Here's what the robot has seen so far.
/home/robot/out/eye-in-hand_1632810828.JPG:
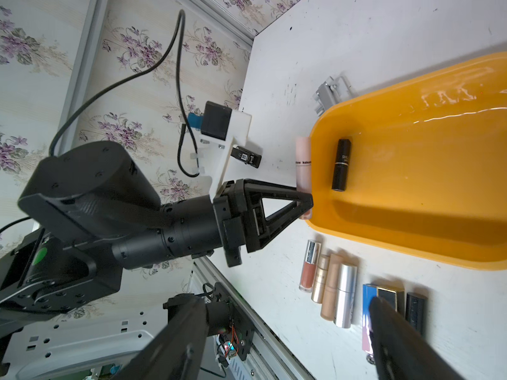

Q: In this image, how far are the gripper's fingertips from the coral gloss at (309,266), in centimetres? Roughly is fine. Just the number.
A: 25
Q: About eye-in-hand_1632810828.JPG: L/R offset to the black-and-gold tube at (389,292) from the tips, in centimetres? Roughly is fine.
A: right: 12
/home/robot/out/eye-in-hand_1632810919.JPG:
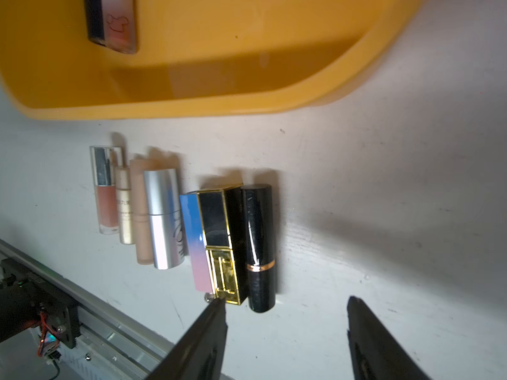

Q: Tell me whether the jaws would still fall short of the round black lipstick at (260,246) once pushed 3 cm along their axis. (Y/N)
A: Y.
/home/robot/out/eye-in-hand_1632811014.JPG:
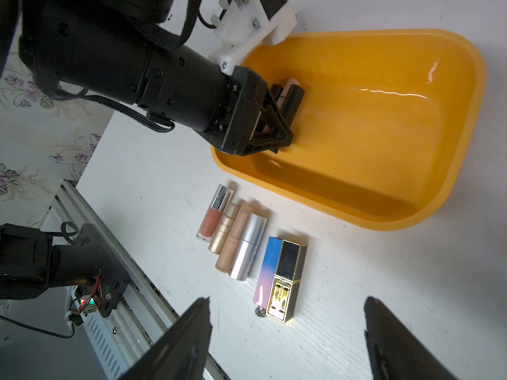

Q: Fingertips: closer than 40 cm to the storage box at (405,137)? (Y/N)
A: Y.
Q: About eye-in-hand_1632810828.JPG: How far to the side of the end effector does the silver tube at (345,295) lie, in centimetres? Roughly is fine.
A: right: 8
